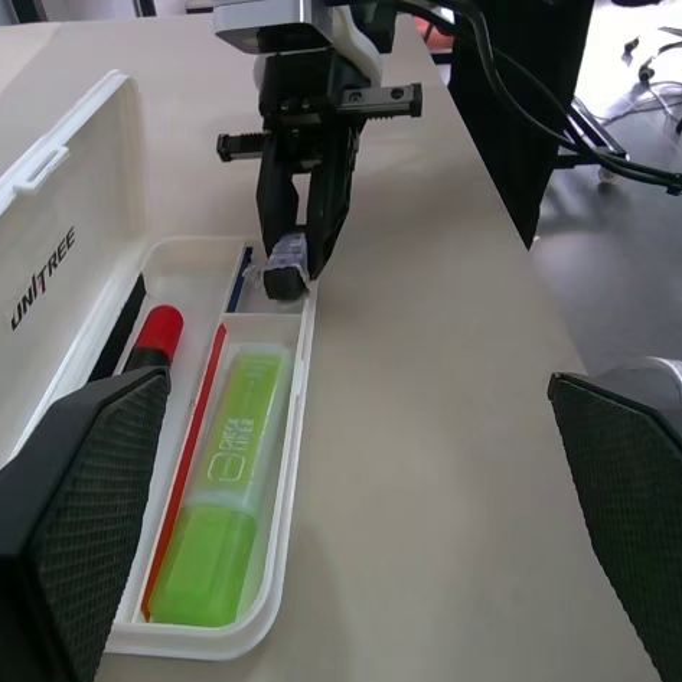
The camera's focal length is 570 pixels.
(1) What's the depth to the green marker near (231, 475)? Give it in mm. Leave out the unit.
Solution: 196
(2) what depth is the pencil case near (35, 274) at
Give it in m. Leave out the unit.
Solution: 0.194
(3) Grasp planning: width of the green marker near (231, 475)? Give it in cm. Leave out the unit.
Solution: 2.5
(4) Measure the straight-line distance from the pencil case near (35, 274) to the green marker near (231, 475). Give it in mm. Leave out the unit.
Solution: 96
